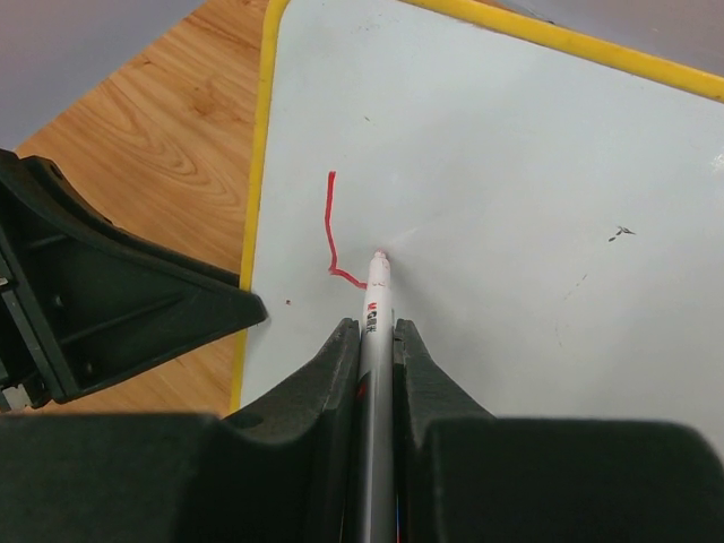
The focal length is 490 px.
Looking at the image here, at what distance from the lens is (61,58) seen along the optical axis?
0.497m

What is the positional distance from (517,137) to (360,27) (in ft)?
0.203

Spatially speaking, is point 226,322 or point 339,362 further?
point 226,322

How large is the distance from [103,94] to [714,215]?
0.522m

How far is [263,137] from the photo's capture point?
188 millimetres

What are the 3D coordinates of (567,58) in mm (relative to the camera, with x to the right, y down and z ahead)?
(60, -62, 137)

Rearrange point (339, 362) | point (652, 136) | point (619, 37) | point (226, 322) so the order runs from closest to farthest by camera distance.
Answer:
point (339, 362), point (652, 136), point (226, 322), point (619, 37)

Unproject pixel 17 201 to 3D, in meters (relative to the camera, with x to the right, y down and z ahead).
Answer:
(-0.129, -0.026, 0.192)

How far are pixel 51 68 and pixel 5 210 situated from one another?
1.289 ft

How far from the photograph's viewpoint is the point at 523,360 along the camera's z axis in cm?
18.7

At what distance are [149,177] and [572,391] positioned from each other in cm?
39.4

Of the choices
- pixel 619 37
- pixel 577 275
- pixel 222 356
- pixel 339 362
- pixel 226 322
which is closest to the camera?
pixel 339 362

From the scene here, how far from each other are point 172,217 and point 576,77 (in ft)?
1.181

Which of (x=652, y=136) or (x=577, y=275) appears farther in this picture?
(x=577, y=275)

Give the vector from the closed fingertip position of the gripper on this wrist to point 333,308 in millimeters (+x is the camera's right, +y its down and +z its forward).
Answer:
(-18, -3, 66)

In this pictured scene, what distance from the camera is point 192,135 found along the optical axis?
455mm

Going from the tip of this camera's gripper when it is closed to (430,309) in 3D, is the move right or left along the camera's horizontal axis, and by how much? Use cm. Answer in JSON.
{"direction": "right", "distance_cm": 2.2}

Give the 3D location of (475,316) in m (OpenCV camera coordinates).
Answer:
(0.045, 0.017, 0.188)

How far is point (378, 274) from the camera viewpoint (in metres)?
0.168

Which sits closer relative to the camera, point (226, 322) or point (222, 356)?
point (226, 322)

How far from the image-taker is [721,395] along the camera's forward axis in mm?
158

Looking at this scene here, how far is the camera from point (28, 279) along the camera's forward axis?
18.9cm

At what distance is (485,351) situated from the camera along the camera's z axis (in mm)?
193

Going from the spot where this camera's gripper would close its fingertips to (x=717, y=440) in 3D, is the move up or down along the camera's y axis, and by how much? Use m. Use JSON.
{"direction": "down", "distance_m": 0.042}

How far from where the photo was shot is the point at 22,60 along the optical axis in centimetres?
47.4

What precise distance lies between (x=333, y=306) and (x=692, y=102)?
0.491ft

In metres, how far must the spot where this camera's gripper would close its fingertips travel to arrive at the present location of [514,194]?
0.065
